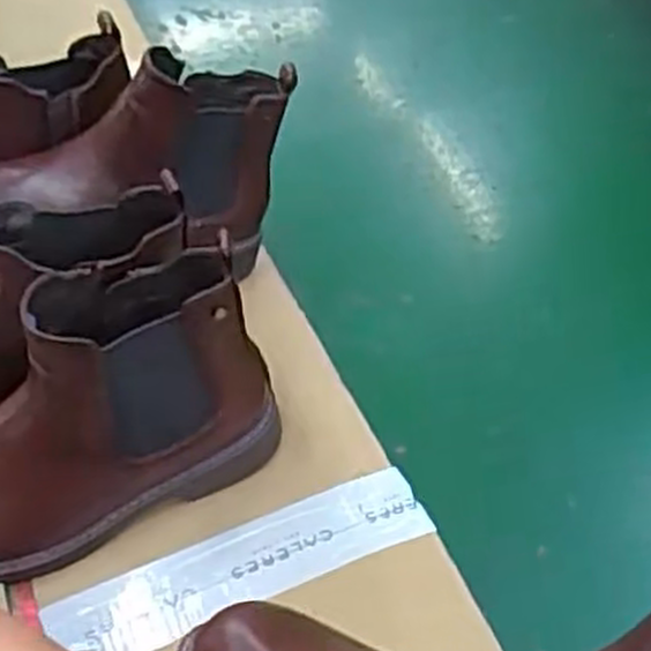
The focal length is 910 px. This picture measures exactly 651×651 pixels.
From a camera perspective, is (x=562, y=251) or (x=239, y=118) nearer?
(x=239, y=118)

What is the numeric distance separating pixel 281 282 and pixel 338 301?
0.170ft

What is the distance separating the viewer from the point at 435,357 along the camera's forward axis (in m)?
0.748

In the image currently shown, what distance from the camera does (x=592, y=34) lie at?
1.023 m

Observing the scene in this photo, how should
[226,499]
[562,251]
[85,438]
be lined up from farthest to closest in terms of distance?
[562,251]
[226,499]
[85,438]

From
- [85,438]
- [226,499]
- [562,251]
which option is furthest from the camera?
[562,251]

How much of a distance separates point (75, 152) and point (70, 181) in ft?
0.065

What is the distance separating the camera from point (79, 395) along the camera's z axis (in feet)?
1.814

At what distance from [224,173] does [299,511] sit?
254 mm

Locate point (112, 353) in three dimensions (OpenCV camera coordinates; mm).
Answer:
(-119, 18, 538)

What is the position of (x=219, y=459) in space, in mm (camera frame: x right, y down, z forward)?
(-70, 91, 619)

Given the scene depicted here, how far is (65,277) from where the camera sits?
566mm

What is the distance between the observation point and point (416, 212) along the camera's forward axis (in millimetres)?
870

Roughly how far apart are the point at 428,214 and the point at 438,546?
36.3 centimetres

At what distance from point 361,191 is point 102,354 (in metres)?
0.417

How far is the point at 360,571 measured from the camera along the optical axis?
59.8cm

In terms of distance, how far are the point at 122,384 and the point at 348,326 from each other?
0.240 m

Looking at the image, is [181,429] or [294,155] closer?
[181,429]

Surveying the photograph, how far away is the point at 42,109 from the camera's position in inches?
27.40

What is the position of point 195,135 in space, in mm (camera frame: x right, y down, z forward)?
(-88, -130, 673)

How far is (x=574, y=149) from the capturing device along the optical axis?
0.927 meters

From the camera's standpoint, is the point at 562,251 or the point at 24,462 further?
the point at 562,251

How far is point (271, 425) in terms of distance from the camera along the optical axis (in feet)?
2.115
